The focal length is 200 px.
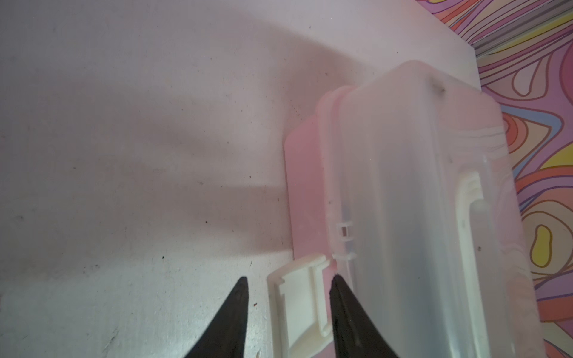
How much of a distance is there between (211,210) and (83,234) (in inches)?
3.03

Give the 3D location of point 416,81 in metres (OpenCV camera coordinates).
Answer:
(0.064, -0.043, 0.099)

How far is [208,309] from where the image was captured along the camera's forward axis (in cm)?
15.5

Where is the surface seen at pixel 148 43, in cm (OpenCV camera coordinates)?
(-10.9, -9.7, 15.7)

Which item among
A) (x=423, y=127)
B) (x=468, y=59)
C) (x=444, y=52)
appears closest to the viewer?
(x=423, y=127)

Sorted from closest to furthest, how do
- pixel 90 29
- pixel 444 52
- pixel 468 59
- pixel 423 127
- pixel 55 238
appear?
pixel 423 127
pixel 55 238
pixel 90 29
pixel 444 52
pixel 468 59

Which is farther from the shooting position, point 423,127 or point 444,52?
point 444,52

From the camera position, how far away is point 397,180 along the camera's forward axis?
0.104 meters

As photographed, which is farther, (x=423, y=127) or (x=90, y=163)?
(x=90, y=163)

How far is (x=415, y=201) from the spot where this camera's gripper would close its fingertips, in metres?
0.074

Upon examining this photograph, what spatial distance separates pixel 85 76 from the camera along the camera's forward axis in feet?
0.444

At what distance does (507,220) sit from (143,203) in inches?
10.53

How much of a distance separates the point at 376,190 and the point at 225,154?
0.409 feet

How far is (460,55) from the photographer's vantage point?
49.5 cm

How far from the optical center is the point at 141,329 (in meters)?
0.134

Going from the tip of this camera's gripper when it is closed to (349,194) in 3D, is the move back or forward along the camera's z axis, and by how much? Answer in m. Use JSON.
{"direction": "forward", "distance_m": 0.030}

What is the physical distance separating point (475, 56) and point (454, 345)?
0.809 meters

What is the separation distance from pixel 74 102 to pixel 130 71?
40 mm

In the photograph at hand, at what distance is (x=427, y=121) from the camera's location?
0.319 feet

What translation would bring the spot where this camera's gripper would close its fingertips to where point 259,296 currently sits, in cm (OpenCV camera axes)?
(-2.5, 4.8, 8.1)

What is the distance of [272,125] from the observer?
0.666ft

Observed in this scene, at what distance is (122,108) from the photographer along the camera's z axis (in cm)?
14.3

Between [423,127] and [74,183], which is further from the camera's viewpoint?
[74,183]

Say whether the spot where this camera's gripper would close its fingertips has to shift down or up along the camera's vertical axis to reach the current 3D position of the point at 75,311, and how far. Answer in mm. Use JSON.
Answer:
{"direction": "down", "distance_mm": 25}

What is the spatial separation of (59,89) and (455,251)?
0.802ft

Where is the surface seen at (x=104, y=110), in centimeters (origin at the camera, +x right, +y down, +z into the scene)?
(-12.7, -4.2, 13.8)

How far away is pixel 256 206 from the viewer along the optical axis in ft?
0.604
